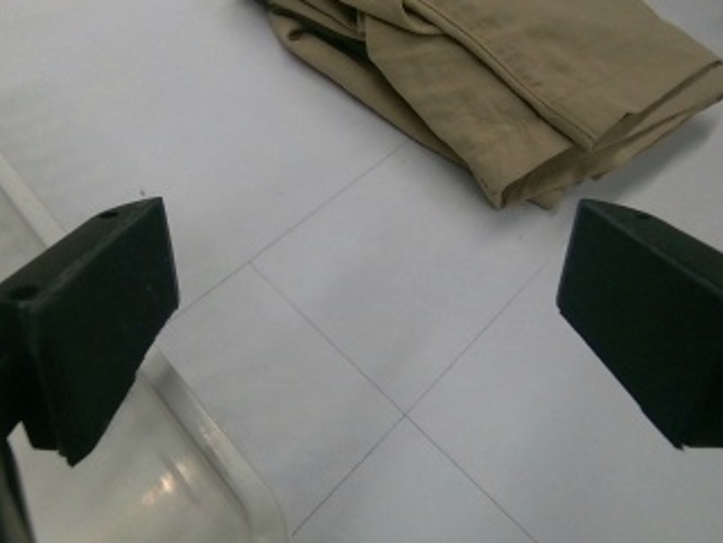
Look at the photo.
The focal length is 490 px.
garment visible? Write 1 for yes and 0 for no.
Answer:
1
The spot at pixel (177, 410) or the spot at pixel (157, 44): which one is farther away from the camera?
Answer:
spot at pixel (157, 44)
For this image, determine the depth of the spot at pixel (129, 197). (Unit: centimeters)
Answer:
23
